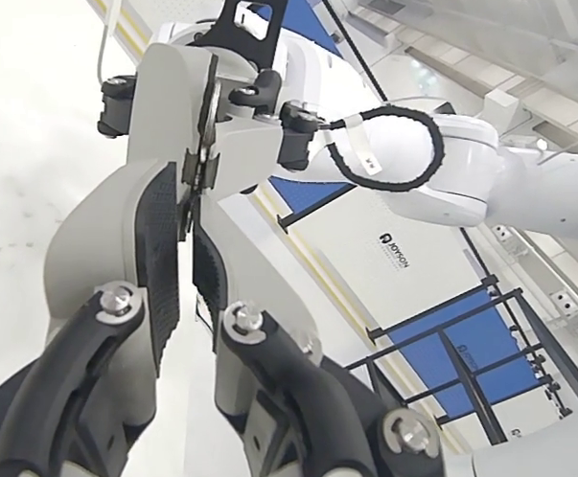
The point at (423, 286) is how far from the camera? Round it.
About 4.1 m.
Distance of the point at (393, 259) from the lens? Round it.
About 4.0 m.
Report the point-to-point distance between the point at (207, 183) and the point at (423, 286). Round it.
About 4.2 m.
The point at (445, 68) is how far from the camera? Round it.
About 6.6 m.
